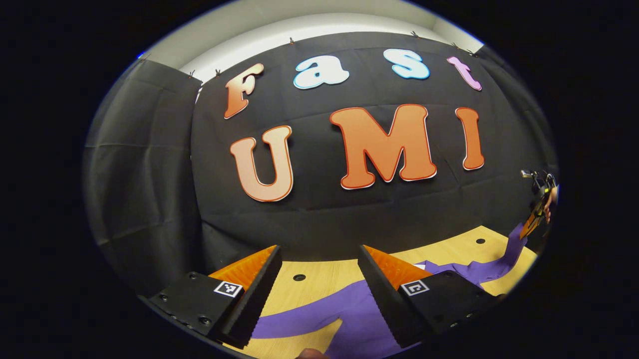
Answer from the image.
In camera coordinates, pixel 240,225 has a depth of 72.5 centimetres.
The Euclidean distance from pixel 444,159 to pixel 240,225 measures 99.7 centimetres.
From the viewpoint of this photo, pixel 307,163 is 61.3 centimetres away.
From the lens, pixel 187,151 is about 69.6 centimetres away.
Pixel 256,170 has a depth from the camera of 66.9 centimetres.
